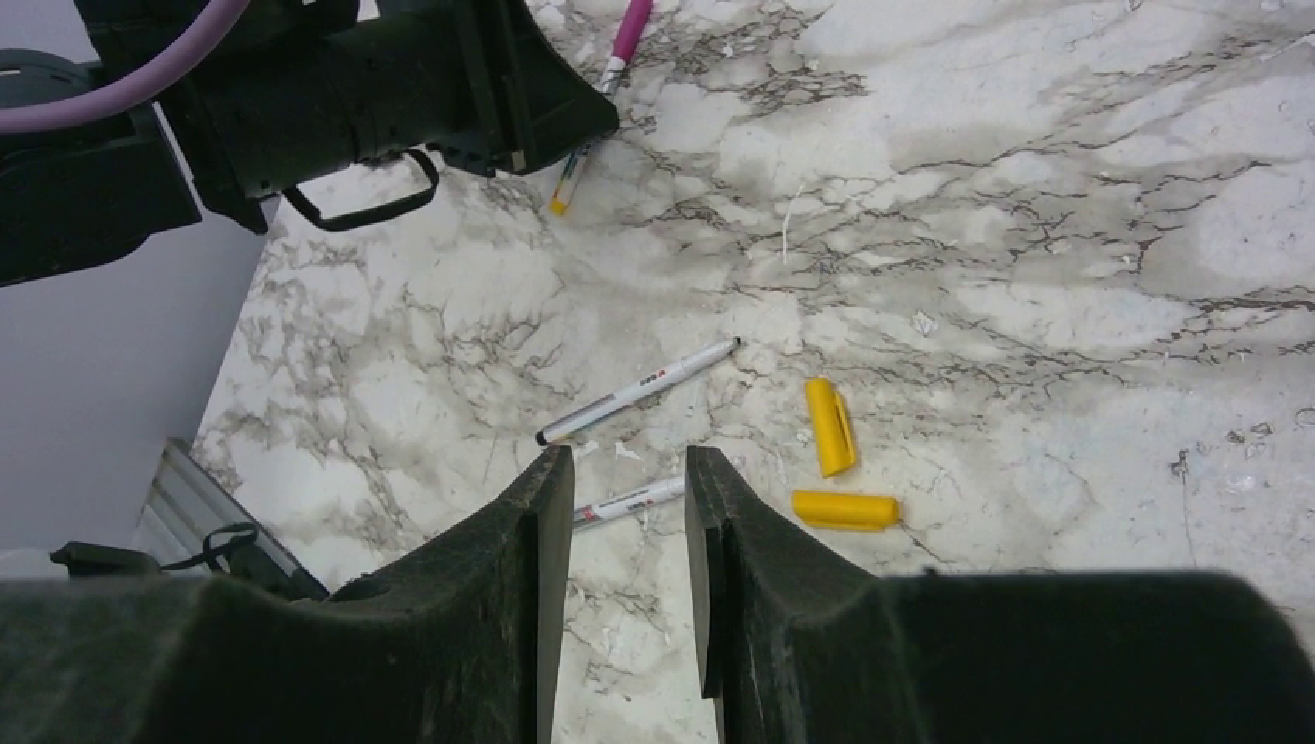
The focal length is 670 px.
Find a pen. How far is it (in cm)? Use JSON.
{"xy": [700, 360], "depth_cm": 32.6}
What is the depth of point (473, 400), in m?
0.420
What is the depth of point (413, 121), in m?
0.299
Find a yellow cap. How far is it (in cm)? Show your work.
Position in the image: (833, 440)
Edge pixels: (822, 379), (840, 472)
Size in pixels = √((840 − 822)² + (472 − 379)²) = 95 px
True size ≈ 3.9 cm
Distance from the camera = focal length × true size / size in pixels = 670 × 3.9 / 95 = 27.5 cm
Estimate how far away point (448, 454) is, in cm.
42.3
